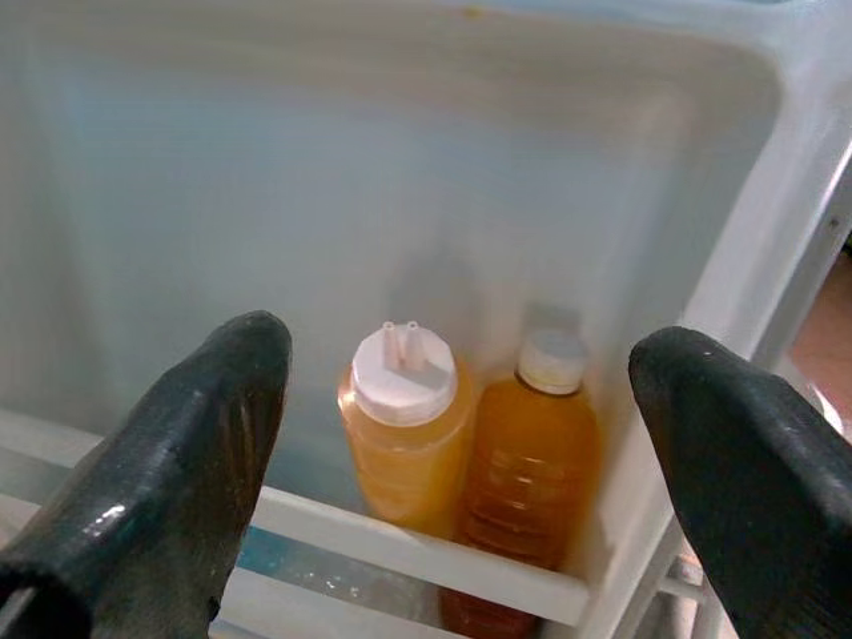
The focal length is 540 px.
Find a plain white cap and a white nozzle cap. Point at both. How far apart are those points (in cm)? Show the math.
Plain white cap: at (553, 361), depth ~ 22.0 cm
White nozzle cap: at (402, 378), depth ~ 20.4 cm
Difference in the image plane ~ 6.1 cm
Depth difference = 22.0 - 20.4 = 1.6 cm
Distance = sqrt(difference in the image plane**2 + depth difference**2) = sqrt(6.1**2 + 1.6**2) = 6.3 cm
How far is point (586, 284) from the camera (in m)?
0.240
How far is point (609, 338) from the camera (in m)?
0.241
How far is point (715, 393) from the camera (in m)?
0.075
